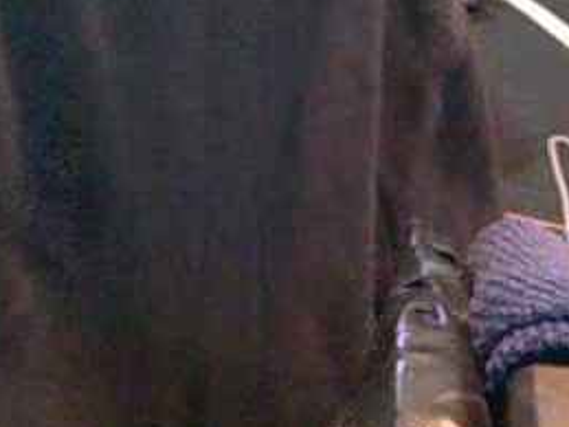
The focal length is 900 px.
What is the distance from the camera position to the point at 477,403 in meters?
0.070

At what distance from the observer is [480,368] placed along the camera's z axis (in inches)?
2.90

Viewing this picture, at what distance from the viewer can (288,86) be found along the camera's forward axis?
11.04 inches

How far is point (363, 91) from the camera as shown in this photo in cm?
29.3

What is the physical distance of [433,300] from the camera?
0.080 metres

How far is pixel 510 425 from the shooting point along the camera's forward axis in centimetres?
6.8

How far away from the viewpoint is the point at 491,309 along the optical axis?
0.253 ft
